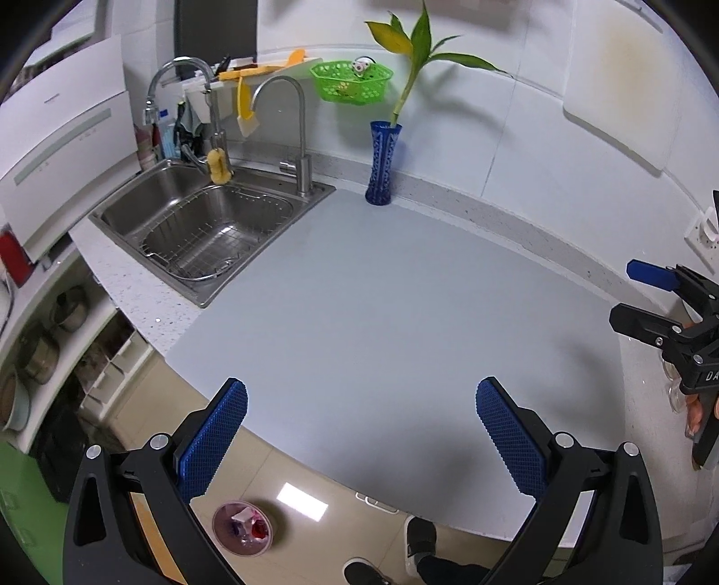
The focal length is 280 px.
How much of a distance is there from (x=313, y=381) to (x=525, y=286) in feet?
1.319

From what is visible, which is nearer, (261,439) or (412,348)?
(261,439)

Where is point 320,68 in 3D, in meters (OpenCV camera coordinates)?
(-0.081, -0.463, 0.390)

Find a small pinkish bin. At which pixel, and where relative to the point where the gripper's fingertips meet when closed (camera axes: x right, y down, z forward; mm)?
(243, 529), offset (-436, 788, 562)

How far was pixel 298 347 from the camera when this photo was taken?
341mm

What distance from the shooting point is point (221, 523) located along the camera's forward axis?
626 mm

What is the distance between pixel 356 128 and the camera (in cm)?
52.1

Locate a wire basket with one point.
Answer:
(211, 243)

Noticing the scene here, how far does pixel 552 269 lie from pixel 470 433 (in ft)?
1.364

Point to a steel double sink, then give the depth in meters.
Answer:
(148, 194), 0.709 meters

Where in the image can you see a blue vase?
(383, 164)

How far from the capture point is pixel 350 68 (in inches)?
15.94

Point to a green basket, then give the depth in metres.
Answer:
(351, 81), 0.352 metres

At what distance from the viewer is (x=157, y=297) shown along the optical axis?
0.367 m

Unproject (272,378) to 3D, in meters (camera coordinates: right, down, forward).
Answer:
(-0.108, 0.088, 0.311)

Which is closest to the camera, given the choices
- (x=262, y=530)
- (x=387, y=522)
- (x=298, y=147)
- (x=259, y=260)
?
(x=259, y=260)

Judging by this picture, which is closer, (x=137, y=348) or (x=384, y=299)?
(x=384, y=299)

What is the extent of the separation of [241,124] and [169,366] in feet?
1.435

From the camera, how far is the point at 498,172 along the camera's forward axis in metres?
0.452

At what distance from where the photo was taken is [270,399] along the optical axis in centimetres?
29.4

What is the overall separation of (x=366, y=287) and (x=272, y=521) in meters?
0.976

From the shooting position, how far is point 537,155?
1.263 feet

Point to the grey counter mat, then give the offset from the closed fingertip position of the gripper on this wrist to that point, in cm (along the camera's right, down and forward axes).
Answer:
[382,293], offset (3.0, -5.2, 27.7)
